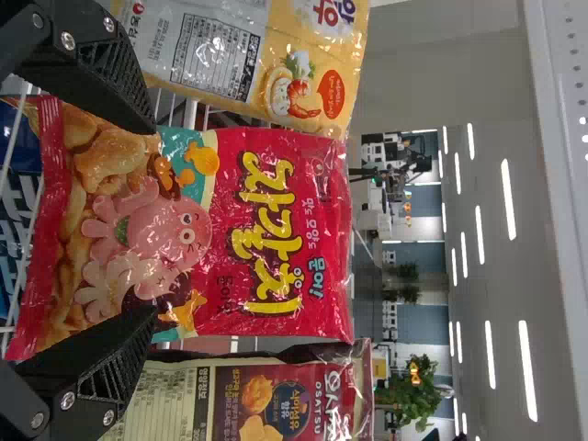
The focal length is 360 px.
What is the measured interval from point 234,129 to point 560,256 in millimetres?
263

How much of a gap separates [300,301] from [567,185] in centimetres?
22.3

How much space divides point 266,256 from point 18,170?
19.4 cm

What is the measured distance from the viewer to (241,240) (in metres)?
0.261

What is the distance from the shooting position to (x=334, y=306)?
0.278 meters

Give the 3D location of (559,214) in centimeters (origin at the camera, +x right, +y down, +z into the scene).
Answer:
(19.9, -0.3, 27.3)

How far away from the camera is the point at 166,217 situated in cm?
24.2

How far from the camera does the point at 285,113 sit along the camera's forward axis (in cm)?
31.6

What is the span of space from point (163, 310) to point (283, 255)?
91 millimetres

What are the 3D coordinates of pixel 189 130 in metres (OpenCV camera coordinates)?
(-0.079, -0.064, 0.264)

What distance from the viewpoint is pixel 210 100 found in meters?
0.300

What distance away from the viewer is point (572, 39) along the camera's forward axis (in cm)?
30.0

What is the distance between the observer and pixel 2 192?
10.35 inches

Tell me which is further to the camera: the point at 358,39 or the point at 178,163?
the point at 358,39

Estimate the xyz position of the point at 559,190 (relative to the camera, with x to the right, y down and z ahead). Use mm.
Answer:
(202, -21, 277)

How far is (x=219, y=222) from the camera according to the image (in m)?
0.257

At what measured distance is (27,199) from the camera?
0.885ft

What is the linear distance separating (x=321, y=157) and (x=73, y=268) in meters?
0.198

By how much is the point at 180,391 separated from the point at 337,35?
0.323m
